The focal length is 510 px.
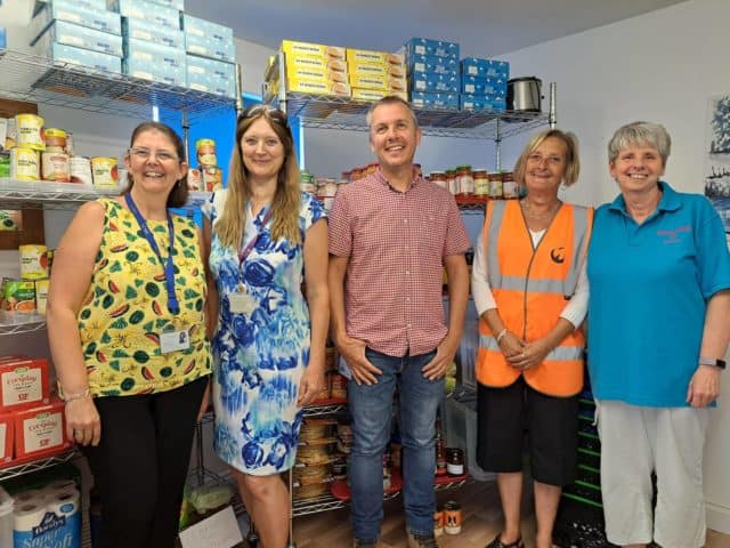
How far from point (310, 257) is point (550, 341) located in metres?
0.90

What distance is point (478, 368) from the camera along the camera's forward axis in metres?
1.96

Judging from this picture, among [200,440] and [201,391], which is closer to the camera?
[201,391]

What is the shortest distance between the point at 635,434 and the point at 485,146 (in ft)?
6.70

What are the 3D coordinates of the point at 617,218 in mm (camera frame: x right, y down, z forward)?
(891, -195, 1795)

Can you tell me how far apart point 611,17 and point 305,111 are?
5.29 feet

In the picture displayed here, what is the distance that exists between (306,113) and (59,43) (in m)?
1.13

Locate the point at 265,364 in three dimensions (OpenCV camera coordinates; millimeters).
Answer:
(-310, 282, 1583)

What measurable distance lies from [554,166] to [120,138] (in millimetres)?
1801

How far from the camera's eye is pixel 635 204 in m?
1.73

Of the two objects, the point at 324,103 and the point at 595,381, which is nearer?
the point at 595,381

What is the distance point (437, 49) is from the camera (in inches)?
94.7

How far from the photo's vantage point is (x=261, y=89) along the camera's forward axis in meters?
2.78

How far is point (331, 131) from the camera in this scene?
3.25m

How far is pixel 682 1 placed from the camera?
237 cm

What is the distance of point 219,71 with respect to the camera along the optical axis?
1.95 m

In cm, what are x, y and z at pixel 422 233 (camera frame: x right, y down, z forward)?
(20, -14, 180)

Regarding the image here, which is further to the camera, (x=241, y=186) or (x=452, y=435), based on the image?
(x=452, y=435)

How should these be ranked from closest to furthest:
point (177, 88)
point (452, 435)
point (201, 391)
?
point (201, 391) < point (177, 88) < point (452, 435)

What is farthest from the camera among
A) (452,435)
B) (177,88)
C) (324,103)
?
(452,435)

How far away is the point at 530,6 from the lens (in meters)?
2.42

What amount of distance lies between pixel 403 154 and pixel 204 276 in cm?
77

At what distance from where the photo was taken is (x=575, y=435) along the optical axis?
1.88m
